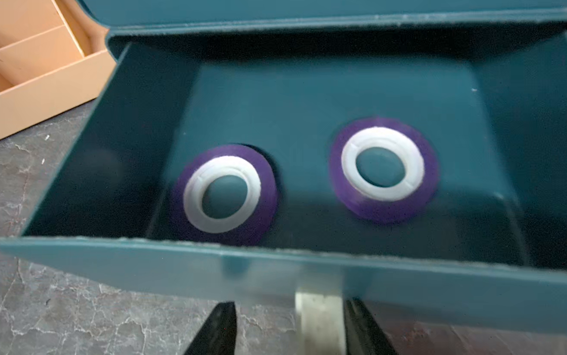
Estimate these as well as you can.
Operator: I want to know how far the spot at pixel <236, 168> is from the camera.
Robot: 0.152m
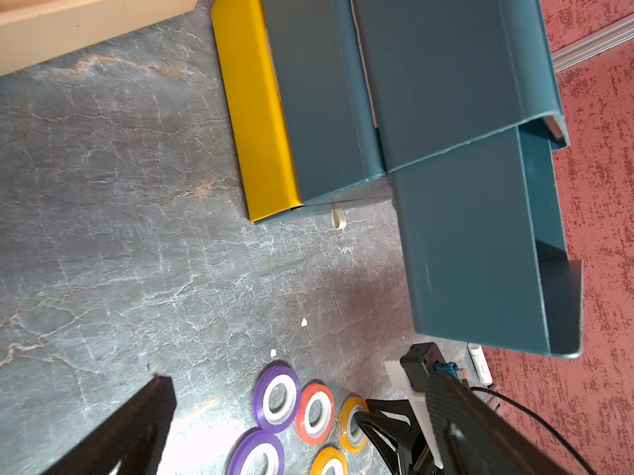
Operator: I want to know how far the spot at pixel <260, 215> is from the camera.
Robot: 0.245m
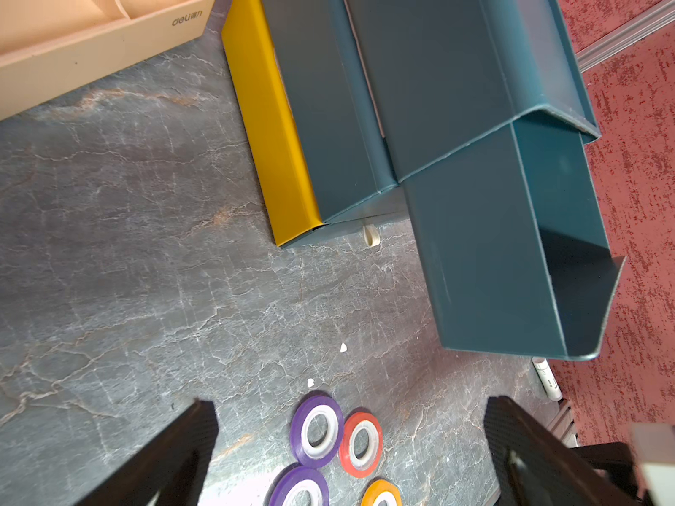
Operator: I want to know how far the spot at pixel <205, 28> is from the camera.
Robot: 0.279m
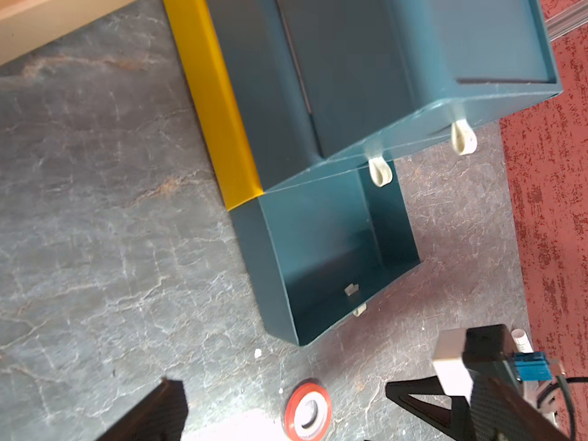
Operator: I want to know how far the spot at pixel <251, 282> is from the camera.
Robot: 0.299m
